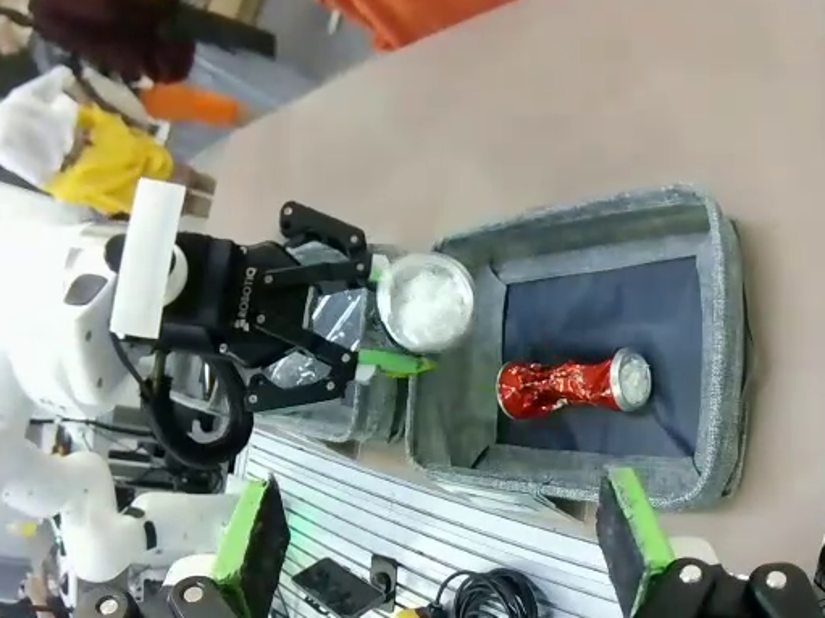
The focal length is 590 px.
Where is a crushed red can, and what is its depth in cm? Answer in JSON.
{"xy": [615, 384], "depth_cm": 43.3}
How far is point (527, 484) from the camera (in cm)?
43.8
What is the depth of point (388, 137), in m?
0.79
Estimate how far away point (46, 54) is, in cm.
201.9
